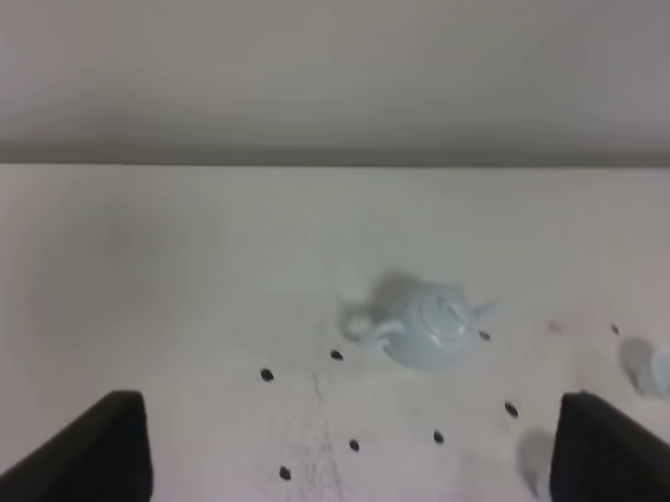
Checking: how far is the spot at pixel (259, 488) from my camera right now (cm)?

48.9 cm

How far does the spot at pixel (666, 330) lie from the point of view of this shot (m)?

0.704 m

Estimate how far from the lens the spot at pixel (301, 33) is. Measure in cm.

57.2 cm

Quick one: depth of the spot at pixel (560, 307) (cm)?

67.0 cm

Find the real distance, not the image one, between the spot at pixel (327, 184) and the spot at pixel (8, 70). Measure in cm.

29.4 cm

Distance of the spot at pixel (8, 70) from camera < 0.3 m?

no

